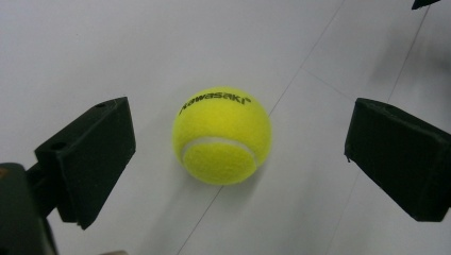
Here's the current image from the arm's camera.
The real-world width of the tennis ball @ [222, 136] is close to 61 millimetres.
